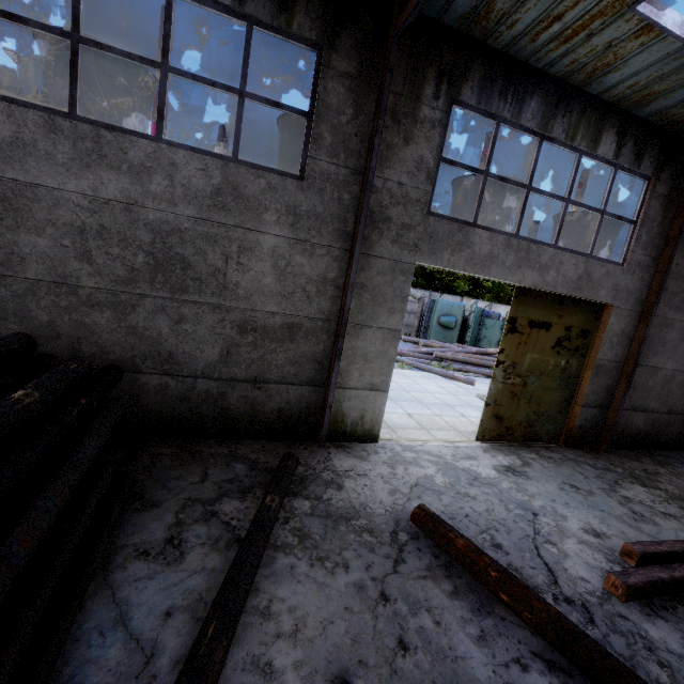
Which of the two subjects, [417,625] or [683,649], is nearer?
[417,625]

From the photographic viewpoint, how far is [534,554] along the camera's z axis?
488cm

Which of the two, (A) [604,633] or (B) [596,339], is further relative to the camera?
(B) [596,339]

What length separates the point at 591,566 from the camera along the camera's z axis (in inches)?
190

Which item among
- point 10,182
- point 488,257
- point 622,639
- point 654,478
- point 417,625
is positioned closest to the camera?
point 417,625

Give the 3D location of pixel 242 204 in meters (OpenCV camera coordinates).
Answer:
(-1.65, -2.27, 5.64)

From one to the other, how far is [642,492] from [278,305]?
8.69m

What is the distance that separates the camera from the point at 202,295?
5773mm

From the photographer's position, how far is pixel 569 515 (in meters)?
6.00

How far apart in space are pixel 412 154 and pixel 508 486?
21.4 ft

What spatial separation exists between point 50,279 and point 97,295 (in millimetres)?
629

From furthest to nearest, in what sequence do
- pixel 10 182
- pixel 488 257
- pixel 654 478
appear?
pixel 654 478 → pixel 488 257 → pixel 10 182

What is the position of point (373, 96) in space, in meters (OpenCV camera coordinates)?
(0.54, -4.19, 5.84)

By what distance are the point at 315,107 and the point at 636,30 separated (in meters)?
5.32

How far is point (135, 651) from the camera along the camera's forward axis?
112 inches

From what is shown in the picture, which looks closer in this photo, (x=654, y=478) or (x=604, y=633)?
(x=604, y=633)

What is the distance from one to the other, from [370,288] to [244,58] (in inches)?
162

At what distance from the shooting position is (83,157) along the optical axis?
4922 millimetres

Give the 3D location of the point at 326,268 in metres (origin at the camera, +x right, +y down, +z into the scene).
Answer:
(-0.28, -1.34, 6.27)

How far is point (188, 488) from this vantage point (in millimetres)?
4922

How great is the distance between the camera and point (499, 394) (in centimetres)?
837

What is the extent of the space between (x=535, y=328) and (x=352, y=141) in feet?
19.5

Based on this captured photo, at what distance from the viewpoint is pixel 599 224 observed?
7.89 metres
